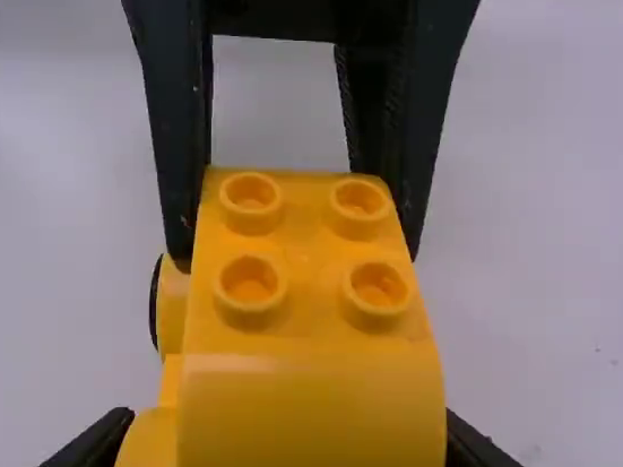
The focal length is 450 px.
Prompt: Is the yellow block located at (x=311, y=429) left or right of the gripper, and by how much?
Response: 0.004 metres to the right

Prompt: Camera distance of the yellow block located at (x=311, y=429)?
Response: about 0.055 metres

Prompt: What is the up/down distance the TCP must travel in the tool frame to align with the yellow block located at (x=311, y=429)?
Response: 0.031 metres up

